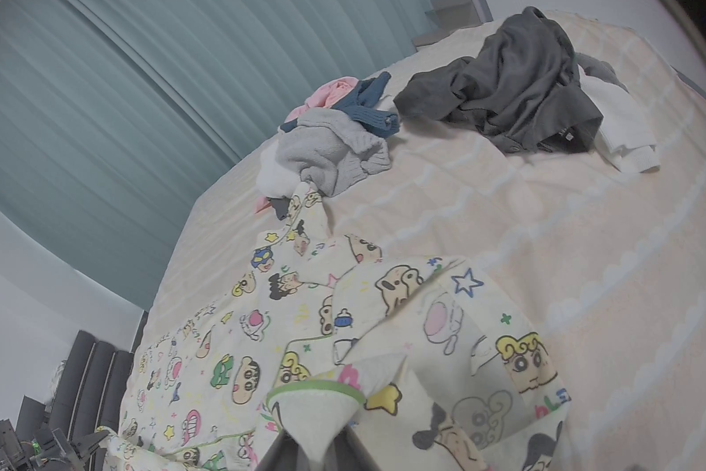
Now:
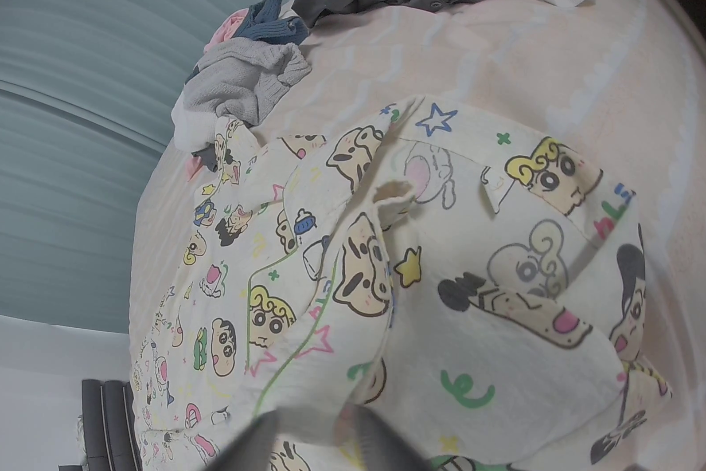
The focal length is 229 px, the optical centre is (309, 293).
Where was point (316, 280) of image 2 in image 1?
[337, 364]
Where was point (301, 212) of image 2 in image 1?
[344, 311]
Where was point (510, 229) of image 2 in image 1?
[479, 387]
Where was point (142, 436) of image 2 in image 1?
[129, 413]
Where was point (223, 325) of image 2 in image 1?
[251, 364]
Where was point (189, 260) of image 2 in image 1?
[237, 292]
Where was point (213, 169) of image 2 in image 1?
[280, 218]
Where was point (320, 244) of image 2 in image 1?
[349, 342]
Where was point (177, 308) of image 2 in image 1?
[211, 325]
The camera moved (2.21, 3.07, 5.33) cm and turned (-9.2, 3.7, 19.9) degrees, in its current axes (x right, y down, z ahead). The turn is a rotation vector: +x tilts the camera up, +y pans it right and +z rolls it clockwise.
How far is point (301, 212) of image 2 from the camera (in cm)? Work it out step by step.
Match in image 1: (344, 311)
Lens distortion: small
Without the rotation = (344, 311) rotated by (9.2, -3.7, -19.9) degrees = (327, 264)
Shift in y = 264 - 212 = 52 px
Pixels from centre = 264 - 293 = -29 px
Depth = (focal length * move down - pixels from centre * move ahead) / shift = (229 * 3.07 - (-29) * 5.33) / 52 = (703.03 - (-154.57)) / 52 = 857.6 / 52 = 16.5 cm
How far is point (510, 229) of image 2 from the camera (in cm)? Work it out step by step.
Match in image 1: (479, 387)
Lens distortion: too large to triangulate
Estimated depth ≈ 8.4 cm
